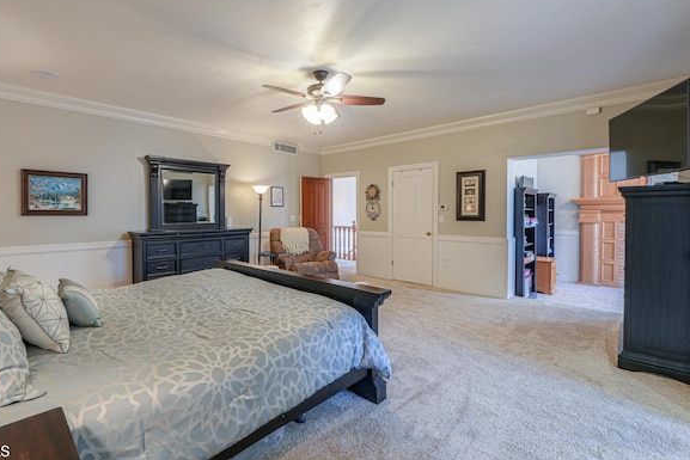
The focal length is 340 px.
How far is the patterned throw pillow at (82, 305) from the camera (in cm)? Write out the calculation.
Opposite edges: (67, 278), (87, 327)
True span ≈ 28.9 cm
Span in the image = √((87 − 67)² + (327 − 278)²) = 53 px
Distance = focal length × true span ÷ span in the image = 340 × 28.9 ÷ 53 = 185.4 cm
